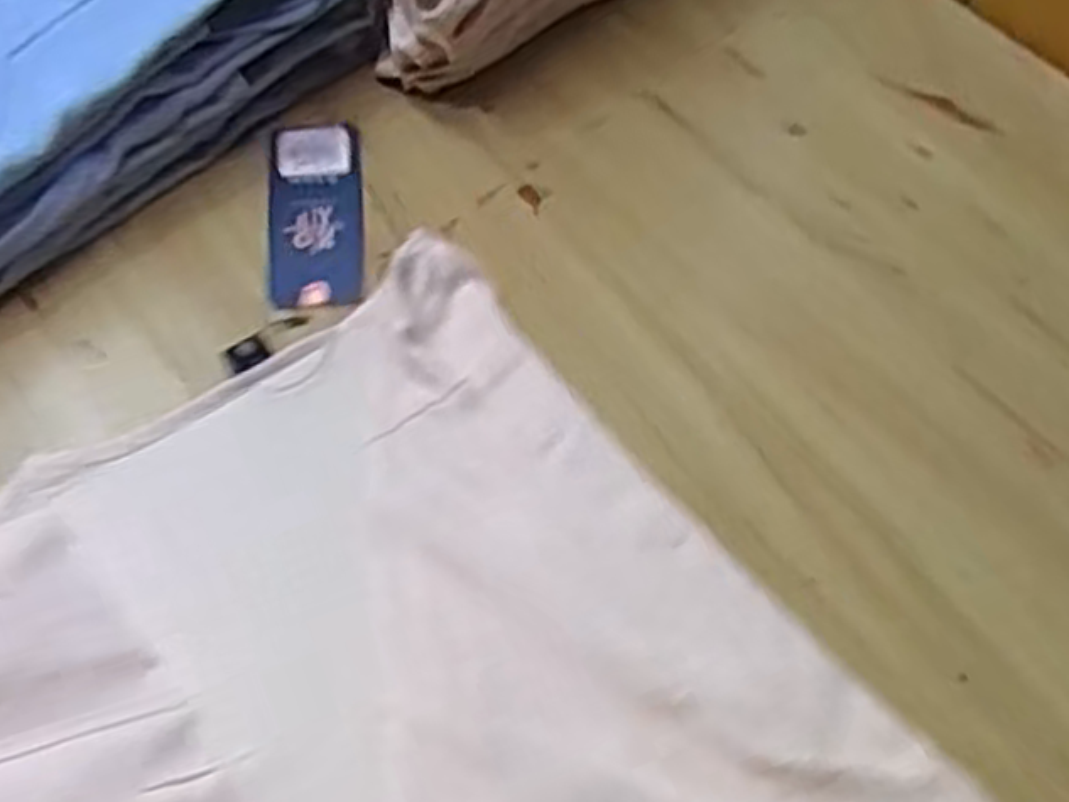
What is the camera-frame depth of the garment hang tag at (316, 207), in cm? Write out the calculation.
Opposite edges: (316, 124), (316, 312)
Physical span parallel to the image plane: about 9.2 cm
Span in the image = 312 - 124 = 188 px
Focal length: about 1180 px
Distance = focal length * physical span / span in the image = 1180 * 9.2 / 188 = 57.7 cm
